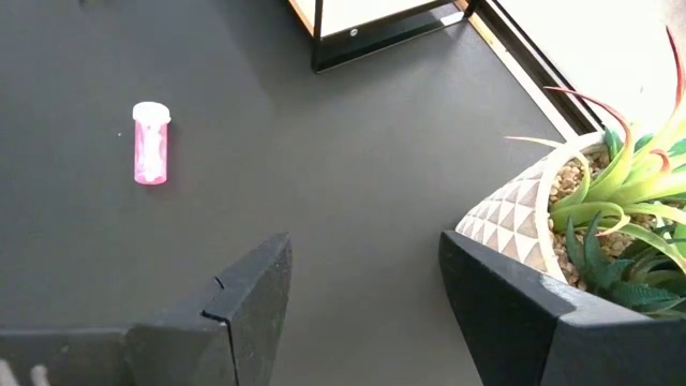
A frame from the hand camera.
If air were blown at the plant pot at pixel (504, 223) from the photo's middle outward, which way would the plant pot at pixel (504, 223) be pushed, right or left?
right
After a horizontal flip of this frame, like a selfie preview, where would the plant pot at pixel (504, 223) appear: right or left?
left
